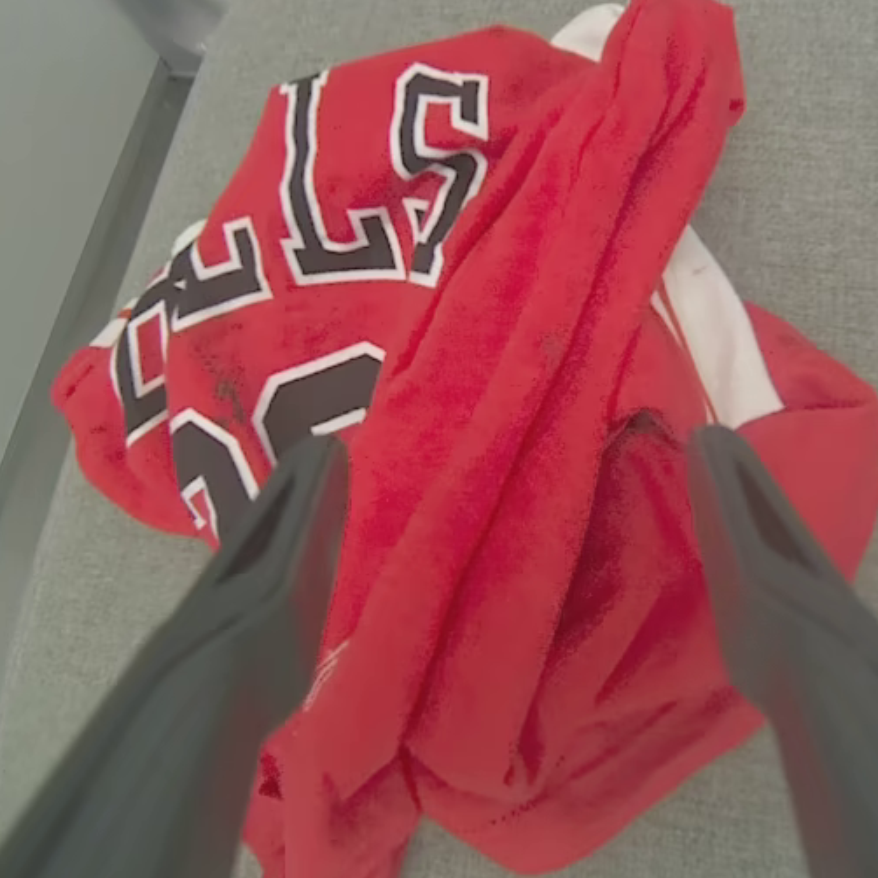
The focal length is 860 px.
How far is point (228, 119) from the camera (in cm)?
31.1
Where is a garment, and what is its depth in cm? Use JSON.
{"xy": [445, 294], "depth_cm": 18.9}
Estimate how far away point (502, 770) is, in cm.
17.6
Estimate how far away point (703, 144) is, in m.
0.200
